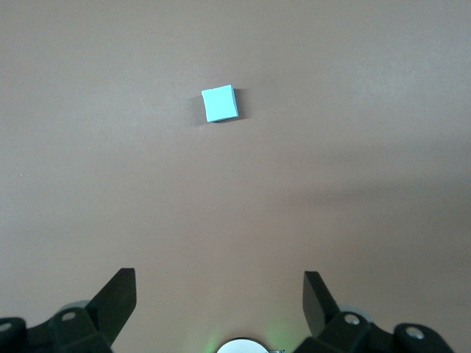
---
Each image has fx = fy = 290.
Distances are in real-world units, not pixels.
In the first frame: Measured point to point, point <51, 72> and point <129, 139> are 21.7 centimeters apart.
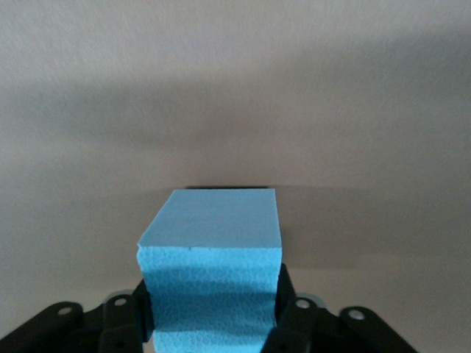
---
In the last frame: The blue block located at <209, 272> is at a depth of 11.4 centimeters.
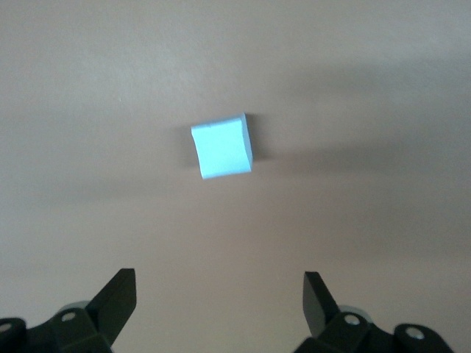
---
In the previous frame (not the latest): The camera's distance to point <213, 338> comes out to 12.5 centimeters.
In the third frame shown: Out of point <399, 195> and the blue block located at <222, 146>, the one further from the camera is point <399, 195>.
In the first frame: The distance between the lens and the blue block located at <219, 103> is 54.0 centimeters.
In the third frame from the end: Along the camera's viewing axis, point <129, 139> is 62.5 centimeters out.
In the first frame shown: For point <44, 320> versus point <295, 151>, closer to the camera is point <295, 151>.
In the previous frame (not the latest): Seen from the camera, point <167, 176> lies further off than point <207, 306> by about 4.4 centimeters.
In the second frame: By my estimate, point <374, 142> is 15.3 centimeters from the camera.
